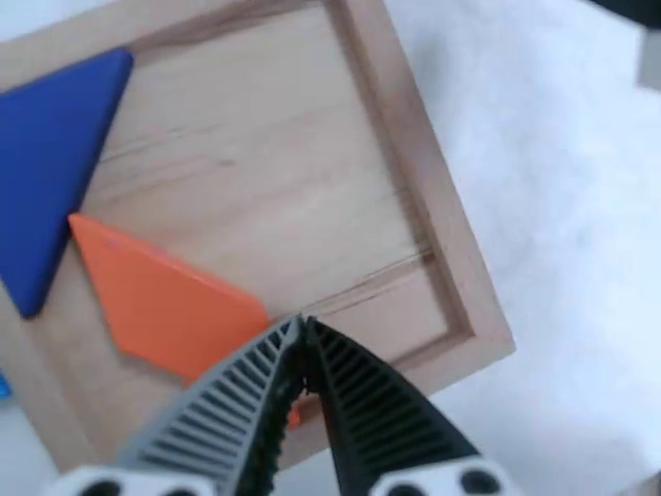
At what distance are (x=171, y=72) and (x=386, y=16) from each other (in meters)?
0.055

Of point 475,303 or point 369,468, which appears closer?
point 369,468

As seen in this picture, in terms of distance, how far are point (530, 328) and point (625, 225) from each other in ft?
0.133

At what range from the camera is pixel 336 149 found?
12.2 cm

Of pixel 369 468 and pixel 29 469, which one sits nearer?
pixel 369 468

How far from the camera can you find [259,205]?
0.121 m

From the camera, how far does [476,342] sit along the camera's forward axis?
0.128 metres

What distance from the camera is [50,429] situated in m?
0.119

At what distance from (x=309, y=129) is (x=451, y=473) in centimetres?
8.5

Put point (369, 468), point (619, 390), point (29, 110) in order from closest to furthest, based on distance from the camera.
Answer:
point (369, 468) < point (29, 110) < point (619, 390)

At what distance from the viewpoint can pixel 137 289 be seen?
11.5 centimetres

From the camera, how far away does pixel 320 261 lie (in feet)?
0.407

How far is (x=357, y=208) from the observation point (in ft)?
0.407

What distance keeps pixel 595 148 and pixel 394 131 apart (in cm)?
5.9

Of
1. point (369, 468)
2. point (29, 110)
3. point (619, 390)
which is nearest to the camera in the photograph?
point (369, 468)

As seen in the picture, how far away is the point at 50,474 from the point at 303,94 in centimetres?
12.0

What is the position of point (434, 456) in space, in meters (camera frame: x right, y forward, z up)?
(0.018, 0.081, -0.036)

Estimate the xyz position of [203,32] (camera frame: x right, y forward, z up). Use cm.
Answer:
(-3.1, 11.6, 5.3)

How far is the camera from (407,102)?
121mm

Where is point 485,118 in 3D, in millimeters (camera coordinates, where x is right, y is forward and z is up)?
(42, 128, 36)

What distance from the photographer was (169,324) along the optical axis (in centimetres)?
11.7

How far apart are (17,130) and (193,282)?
5.3cm
